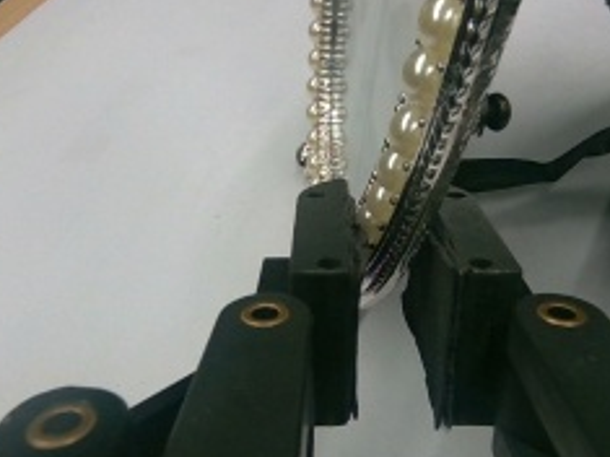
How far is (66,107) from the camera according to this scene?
0.894 ft

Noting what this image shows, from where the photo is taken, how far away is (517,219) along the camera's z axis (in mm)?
161

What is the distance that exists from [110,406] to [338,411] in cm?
3.6

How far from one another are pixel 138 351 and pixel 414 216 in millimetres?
116

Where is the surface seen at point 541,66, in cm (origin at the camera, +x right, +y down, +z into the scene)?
(8.4, -5.8, 19.7)

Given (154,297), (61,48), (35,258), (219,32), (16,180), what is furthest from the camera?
(61,48)

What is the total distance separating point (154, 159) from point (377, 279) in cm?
15.5

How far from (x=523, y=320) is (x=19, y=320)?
0.583 ft

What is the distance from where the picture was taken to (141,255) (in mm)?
198

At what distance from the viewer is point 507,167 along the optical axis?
0.17m

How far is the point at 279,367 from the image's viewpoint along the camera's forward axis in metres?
0.07

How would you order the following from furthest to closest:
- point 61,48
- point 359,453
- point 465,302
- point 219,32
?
point 61,48 → point 219,32 → point 359,453 → point 465,302

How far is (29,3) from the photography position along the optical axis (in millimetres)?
408

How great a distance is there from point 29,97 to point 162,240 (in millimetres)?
140

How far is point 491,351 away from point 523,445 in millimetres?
14

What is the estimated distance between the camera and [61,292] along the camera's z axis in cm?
19.9

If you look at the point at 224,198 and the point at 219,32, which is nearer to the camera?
the point at 224,198

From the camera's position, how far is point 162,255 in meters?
0.20

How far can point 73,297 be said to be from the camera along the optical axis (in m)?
0.20

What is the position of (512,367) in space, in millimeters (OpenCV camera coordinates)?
(30, 20, 78)

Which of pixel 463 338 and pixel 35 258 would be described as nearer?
pixel 463 338

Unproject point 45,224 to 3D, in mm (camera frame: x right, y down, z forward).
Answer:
(-99, -1, 224)

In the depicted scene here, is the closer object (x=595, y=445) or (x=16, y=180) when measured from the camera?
(x=595, y=445)
